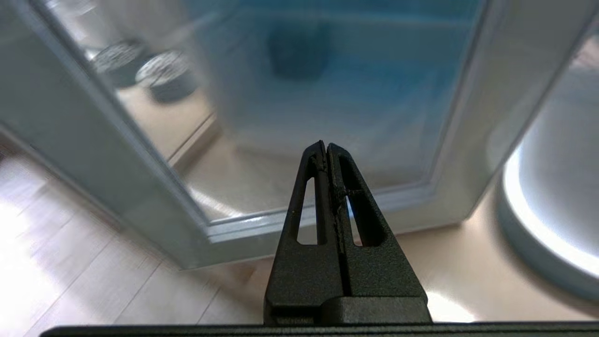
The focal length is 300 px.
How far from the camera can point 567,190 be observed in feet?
1.356

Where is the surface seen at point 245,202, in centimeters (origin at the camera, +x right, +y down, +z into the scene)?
(-8.7, 5.3, 48.5)

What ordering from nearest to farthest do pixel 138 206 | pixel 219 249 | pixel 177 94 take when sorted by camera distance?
pixel 138 206 → pixel 219 249 → pixel 177 94

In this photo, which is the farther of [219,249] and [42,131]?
[219,249]

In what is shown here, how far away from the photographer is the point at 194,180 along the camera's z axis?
53.2 cm

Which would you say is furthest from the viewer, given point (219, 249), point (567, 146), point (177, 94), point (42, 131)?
point (177, 94)

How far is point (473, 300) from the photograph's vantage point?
1.168ft

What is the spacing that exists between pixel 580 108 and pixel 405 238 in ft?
1.214

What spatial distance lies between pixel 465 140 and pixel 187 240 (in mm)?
289

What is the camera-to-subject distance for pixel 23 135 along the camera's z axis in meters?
0.191

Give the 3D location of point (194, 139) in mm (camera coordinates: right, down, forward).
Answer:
(-191, -54, 554)

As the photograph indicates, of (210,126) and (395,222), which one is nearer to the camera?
(395,222)

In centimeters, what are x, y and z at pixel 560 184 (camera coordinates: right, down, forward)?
(35.8, 2.1, 42.0)

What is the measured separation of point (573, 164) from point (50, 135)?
60.3cm

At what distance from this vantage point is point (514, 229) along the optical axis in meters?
0.377

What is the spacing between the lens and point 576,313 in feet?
1.097

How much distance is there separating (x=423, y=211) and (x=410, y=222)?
0.074ft

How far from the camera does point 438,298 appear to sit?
1.189 feet

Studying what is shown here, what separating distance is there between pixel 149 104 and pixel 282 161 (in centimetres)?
35.8

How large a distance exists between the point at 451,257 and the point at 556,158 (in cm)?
23.1

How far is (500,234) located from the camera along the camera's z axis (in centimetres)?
39.6

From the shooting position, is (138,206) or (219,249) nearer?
(138,206)

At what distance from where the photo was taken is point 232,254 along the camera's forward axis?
36.1cm
